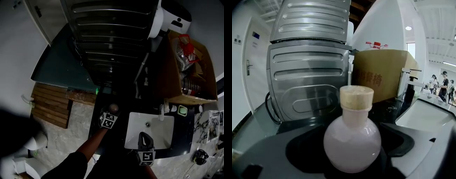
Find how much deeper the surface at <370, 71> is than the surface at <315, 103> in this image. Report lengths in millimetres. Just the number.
82
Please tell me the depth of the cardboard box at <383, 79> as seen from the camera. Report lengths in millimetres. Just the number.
387
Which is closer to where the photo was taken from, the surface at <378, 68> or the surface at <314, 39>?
surface at <314, 39>
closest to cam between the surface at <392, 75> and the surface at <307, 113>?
surface at <392, 75>
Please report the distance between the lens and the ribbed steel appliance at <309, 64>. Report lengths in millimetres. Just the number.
332
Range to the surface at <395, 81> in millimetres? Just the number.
312
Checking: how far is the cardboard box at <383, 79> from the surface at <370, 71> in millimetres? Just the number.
135
